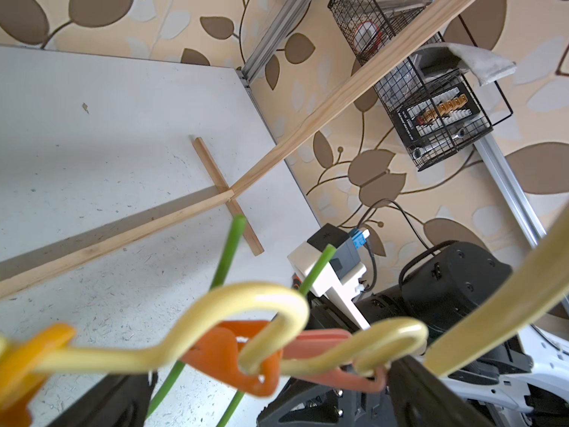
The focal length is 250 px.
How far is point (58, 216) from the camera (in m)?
0.361
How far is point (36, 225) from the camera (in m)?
0.342
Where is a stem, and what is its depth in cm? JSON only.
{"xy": [65, 24], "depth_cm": 43.0}
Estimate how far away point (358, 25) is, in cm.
49.9
